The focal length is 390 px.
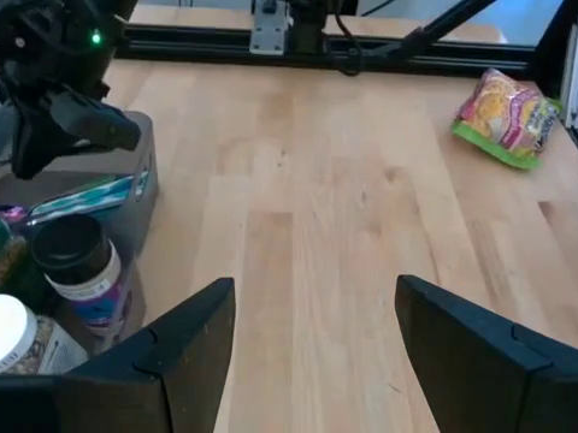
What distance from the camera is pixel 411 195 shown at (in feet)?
1.46

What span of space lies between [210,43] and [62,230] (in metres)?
0.44

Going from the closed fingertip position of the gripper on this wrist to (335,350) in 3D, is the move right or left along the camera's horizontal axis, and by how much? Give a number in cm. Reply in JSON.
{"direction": "right", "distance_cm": 3.3}

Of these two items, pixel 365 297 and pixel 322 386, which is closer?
pixel 322 386

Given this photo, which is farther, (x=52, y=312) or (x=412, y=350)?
(x=52, y=312)

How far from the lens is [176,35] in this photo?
601 millimetres

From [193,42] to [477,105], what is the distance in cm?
41.6

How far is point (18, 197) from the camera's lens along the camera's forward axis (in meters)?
0.41

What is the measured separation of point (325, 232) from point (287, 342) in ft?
0.41

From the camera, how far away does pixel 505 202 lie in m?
0.45

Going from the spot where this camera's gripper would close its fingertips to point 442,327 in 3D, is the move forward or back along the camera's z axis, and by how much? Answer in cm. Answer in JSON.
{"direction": "back", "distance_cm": 2.8}

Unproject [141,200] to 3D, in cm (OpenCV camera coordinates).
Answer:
(-13.9, -1.5, 36.3)

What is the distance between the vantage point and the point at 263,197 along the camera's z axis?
1.414 feet

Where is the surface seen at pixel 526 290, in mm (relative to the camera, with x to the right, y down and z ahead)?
(229, 71, 379)

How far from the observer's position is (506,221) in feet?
1.41

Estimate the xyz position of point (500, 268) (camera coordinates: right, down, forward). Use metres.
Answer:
(0.211, 0.052, 0.393)

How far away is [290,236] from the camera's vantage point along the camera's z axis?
15.78 inches

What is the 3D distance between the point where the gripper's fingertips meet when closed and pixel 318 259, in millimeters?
278

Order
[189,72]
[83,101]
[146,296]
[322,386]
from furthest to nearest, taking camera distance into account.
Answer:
[189,72] > [146,296] > [322,386] > [83,101]

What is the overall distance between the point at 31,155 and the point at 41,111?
0.04 meters

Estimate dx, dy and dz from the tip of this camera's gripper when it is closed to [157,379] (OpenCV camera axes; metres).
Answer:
(-0.026, 0.004, -0.054)

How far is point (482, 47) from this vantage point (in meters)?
0.62

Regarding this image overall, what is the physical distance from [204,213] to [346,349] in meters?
0.20

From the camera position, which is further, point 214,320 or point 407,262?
point 407,262

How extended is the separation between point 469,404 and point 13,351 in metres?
0.23

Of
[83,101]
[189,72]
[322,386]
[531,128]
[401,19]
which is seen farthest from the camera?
[401,19]

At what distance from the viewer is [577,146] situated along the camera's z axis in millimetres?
522
